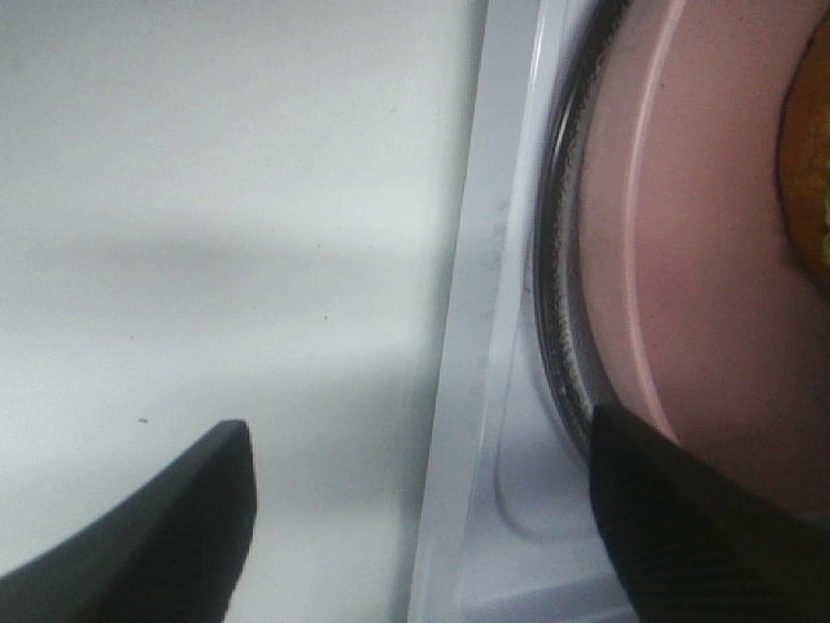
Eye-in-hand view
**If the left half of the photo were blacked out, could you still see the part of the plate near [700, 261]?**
Yes.

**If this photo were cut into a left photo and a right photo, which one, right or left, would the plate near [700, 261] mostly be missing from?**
Left.

